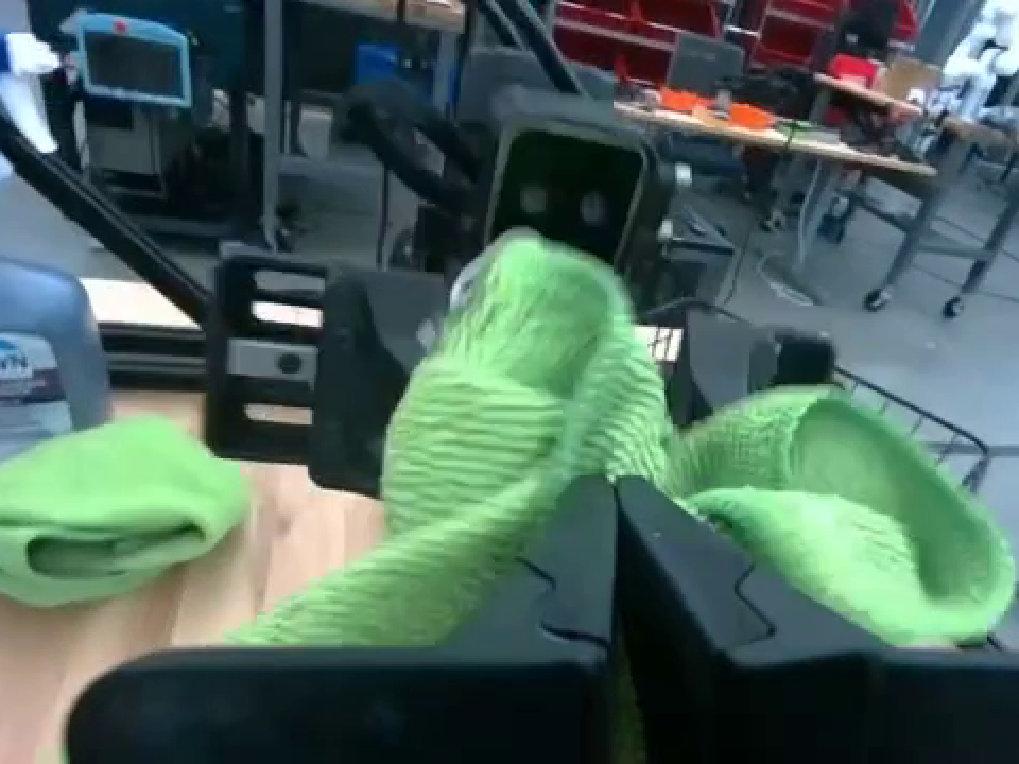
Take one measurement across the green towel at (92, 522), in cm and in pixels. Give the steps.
Actual size ≈ 9.8 cm
Endpoints: (51, 440), (126, 590)
Size in the image = sqrt((126 - 51)^2 + (590 - 440)^2) = 168 px
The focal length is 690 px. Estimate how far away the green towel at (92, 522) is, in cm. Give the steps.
Distance = focal length * actual size / size in the image = 690 * 9.8 / 168 = 40.3 cm
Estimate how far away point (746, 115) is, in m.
2.818
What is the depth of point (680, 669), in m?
0.070
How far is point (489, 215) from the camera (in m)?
0.207
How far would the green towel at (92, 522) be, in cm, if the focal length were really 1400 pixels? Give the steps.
Distance = focal length * actual size / size in the image = 1400 * 9.8 / 168 = 81.7 cm
